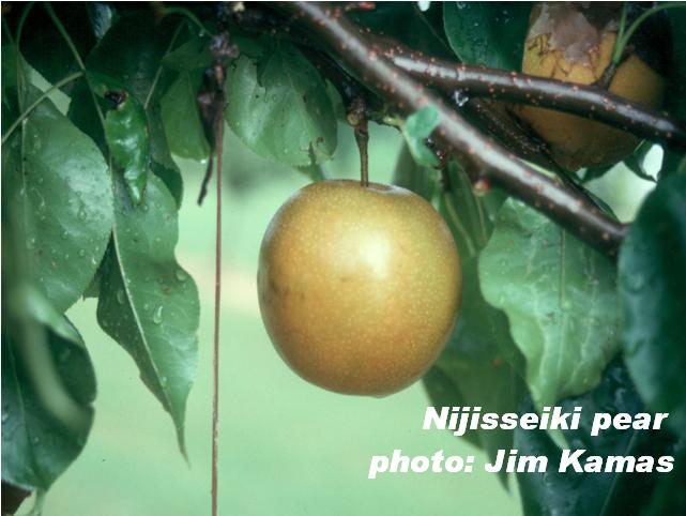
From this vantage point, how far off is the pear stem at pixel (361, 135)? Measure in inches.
Roughly 23.4 in.
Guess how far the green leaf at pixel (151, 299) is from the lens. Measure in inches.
Roughly 22.4 in.
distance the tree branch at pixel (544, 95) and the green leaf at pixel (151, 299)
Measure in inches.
Roughly 6.3 in.
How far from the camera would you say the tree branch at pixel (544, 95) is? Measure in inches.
Roughly 21.8 in.
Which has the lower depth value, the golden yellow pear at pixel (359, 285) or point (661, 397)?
Point (661, 397).
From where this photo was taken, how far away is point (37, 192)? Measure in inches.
Roughly 21.8 in.
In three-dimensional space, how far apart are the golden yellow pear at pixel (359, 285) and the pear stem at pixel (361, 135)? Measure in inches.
Roughly 2.5 in.
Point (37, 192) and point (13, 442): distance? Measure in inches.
Roughly 3.6 in.
